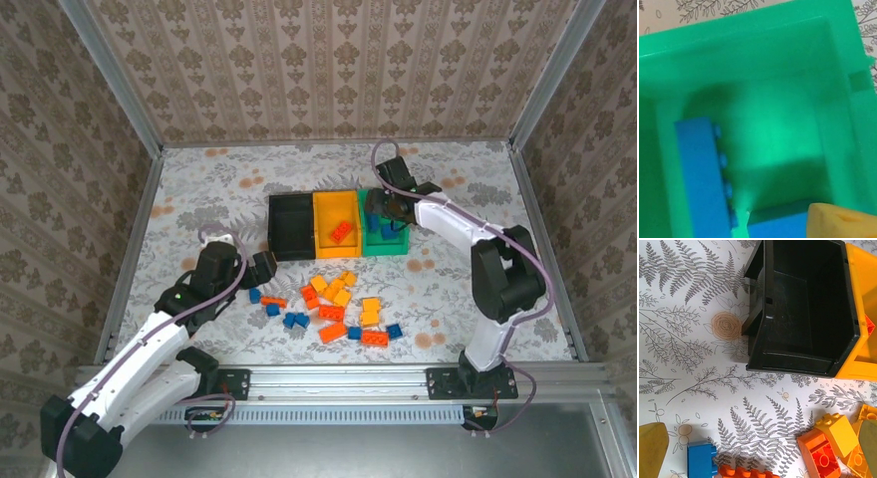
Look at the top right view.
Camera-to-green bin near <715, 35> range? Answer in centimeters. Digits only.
11.3
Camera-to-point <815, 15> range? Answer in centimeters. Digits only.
11.2
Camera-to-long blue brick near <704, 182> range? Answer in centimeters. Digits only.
16.1
